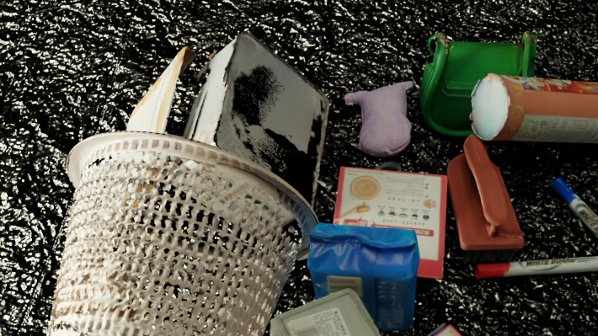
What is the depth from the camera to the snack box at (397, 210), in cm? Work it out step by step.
Edges: (332, 221), (445, 221)
Real span parallel to the image plane ≈ 11.5 cm
Span in the image = 445 - 332 = 113 px
Focal length ≈ 770 px
Depth = focal length · real span / span in the image = 770 · 11.5 / 113 = 78.4 cm
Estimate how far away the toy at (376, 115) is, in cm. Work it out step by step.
Edges: (383, 86), (382, 157)
Real span parallel to the image plane ≈ 8.3 cm
Span in the image = √((383 - 382)² + (157 - 86)²) = 71 px
Depth = focal length · real span / span in the image = 770 · 8.3 / 71 = 90.0 cm
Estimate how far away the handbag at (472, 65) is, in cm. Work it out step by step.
Edges: (422, 74), (534, 74)
Real span parallel to the image plane ≈ 12.7 cm
Span in the image = 534 - 422 = 112 px
Depth = focal length · real span / span in the image = 770 · 12.7 / 112 = 87.3 cm
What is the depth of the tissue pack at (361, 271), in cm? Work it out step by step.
Edges: (307, 266), (418, 266)
Real span parallel to the image plane ≈ 9.9 cm
Span in the image = 418 - 307 = 111 px
Depth = focal length · real span / span in the image = 770 · 9.9 / 111 = 68.7 cm
